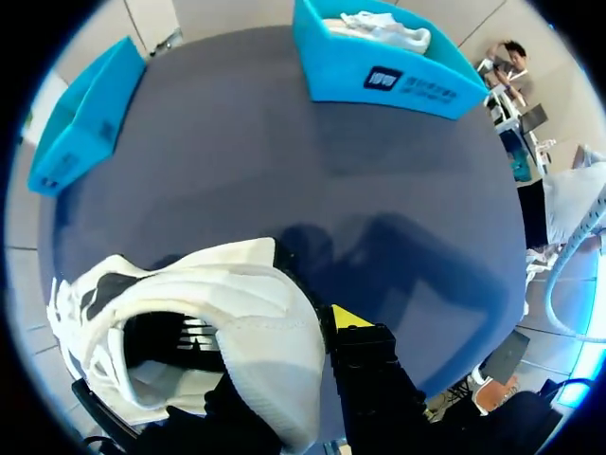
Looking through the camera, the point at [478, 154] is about 14.0 in away.
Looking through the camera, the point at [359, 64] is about 8.0 in away.
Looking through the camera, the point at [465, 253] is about 12.4 in away.
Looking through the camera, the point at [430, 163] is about 12.4 in away.
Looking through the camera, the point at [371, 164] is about 11.5 in away.
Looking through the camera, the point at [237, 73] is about 10.5 in away.
